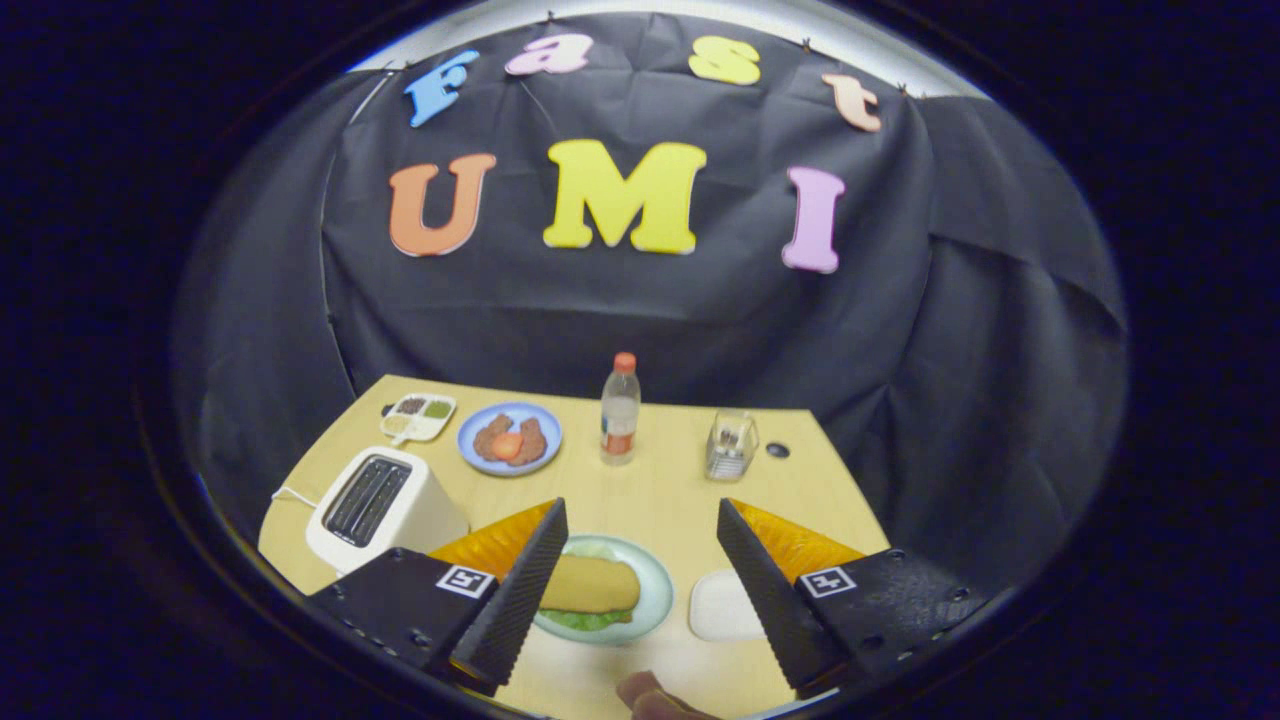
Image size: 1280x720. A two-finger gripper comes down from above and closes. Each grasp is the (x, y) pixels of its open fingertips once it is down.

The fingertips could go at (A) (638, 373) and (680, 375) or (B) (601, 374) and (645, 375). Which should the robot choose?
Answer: B

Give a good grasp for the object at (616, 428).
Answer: [[598, 374], [648, 376]]

